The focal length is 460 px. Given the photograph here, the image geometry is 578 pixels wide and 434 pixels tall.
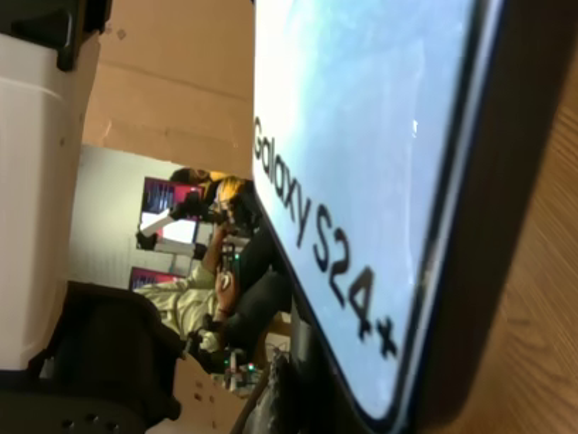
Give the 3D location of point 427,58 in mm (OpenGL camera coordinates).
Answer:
(11, 12, -35)

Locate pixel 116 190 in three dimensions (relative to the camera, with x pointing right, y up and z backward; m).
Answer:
(-1.181, 0.181, -3.266)

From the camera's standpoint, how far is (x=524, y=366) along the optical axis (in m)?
0.390

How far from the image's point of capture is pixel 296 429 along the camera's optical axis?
0.068 m

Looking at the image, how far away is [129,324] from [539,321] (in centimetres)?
33.2

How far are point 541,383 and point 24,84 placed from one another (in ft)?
1.355

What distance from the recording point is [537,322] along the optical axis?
0.386 m

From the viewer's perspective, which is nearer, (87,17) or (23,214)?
(87,17)

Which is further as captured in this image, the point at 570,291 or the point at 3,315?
the point at 570,291

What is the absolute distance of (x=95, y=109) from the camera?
76.8cm

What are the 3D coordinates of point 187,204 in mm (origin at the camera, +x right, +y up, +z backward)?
(-612, 73, -2865)

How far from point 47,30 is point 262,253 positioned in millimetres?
1951

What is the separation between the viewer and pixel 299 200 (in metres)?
0.069

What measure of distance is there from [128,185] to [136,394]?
3.165m

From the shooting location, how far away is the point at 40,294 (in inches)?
9.65

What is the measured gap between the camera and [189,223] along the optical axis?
2710mm

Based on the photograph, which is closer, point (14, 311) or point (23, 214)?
point (23, 214)

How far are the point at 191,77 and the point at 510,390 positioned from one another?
63.3 centimetres

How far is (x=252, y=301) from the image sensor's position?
1.889 meters

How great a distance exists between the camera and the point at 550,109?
0.103 feet

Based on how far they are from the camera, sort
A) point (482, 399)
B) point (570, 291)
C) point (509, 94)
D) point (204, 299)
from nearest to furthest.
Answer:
point (509, 94) < point (570, 291) < point (482, 399) < point (204, 299)

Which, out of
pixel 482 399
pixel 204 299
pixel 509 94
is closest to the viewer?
pixel 509 94

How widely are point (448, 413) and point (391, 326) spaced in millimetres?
10
